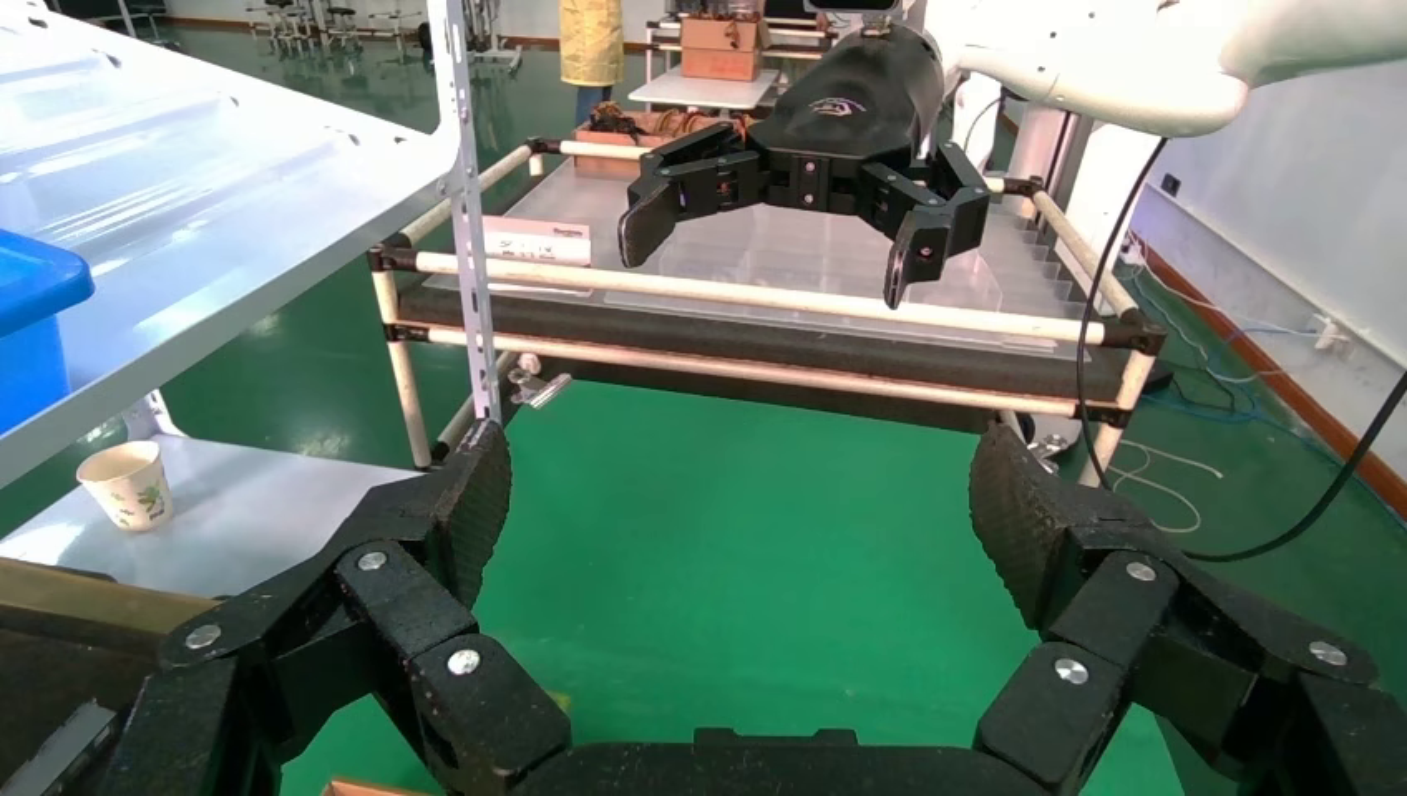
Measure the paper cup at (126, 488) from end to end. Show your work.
Actual span: about 10.1 cm
Endpoints: (112, 447), (140, 530)
Span in pixels = sqrt((140 - 112)^2 + (530 - 447)^2) = 88 px
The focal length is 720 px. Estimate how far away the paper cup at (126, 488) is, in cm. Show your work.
Depth = focal length * actual span / span in pixels = 720 * 10.1 / 88 = 82.6 cm
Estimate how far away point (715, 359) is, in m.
1.034
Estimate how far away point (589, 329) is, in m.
1.055
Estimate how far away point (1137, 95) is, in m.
0.488
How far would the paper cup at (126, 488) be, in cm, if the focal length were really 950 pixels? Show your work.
Depth = focal length * actual span / span in pixels = 950 * 10.1 / 88 = 109.0 cm
